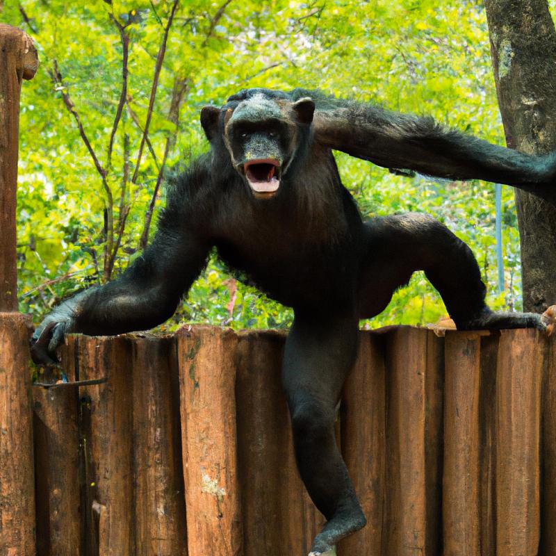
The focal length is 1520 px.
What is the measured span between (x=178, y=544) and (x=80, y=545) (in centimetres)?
49

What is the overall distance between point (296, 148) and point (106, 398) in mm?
1518

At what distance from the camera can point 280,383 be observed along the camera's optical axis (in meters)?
7.89

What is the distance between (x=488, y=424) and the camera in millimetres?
7906

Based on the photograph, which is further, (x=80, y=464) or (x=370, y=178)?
(x=370, y=178)

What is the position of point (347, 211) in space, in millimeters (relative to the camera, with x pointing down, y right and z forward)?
(-348, 362, 7973)

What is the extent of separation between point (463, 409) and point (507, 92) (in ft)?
6.84

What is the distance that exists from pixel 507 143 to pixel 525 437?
2167 millimetres

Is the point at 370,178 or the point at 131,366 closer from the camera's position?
the point at 131,366

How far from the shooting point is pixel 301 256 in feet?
25.3

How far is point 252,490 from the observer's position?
762 centimetres

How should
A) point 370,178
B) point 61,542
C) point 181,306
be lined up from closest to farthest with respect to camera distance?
point 61,542
point 181,306
point 370,178

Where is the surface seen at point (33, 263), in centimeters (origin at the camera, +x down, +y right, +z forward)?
(-16, -281, 1745)

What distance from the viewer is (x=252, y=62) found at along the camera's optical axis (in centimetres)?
1883

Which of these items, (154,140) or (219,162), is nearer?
(219,162)

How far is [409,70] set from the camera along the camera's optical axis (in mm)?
20141

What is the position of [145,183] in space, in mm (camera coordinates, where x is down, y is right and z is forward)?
(-989, -1391, 16000)

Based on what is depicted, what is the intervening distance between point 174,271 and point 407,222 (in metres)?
1.35

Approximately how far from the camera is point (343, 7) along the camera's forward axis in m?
17.5

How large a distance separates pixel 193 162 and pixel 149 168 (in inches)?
374

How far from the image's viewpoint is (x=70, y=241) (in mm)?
18500

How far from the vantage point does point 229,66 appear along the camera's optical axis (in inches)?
711

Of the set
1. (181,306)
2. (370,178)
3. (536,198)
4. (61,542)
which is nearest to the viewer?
(61,542)
